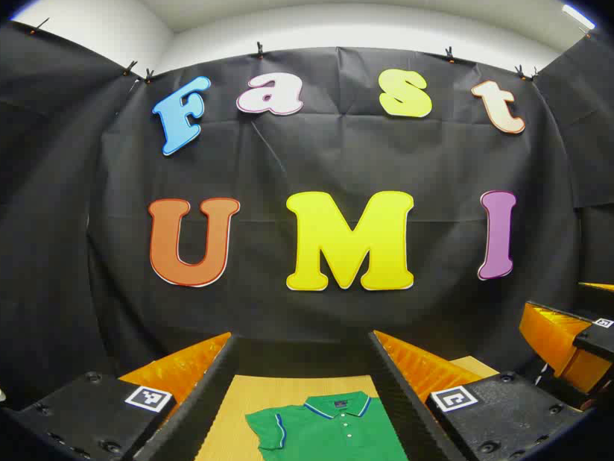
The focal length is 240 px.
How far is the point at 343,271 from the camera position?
56.4 centimetres

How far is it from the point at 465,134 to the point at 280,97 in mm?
613

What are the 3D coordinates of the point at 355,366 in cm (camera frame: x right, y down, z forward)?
(13.1, 42.6, 54.3)

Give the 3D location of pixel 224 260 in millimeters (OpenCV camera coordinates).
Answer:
(-210, 88, 572)

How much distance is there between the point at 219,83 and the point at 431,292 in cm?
100.2

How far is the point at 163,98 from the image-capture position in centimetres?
62.2

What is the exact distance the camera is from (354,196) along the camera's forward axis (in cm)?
59.2

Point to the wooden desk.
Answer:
(221, 456)

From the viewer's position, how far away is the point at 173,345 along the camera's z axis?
21.09 inches

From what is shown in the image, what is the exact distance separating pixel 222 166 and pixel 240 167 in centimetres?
5.4

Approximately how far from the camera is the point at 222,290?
55.9 centimetres

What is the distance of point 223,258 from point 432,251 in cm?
54.6

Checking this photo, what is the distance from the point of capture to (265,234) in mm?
584

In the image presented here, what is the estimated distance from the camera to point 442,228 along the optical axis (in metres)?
0.57

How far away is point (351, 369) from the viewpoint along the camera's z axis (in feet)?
1.78
